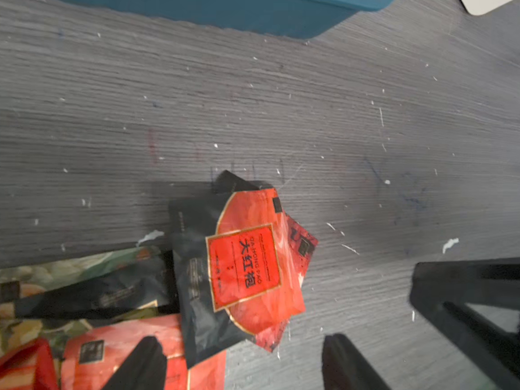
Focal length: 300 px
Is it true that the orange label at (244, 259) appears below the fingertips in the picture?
No.
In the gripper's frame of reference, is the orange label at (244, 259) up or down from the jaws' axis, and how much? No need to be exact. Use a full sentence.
For the arm to point straight at the orange label at (244, 259), its up/down shift in gripper coordinates is 3 cm down.
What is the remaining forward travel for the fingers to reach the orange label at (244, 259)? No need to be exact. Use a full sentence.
The remaining forward travel before the fingers are even with the orange label at (244, 259) is 8 cm.
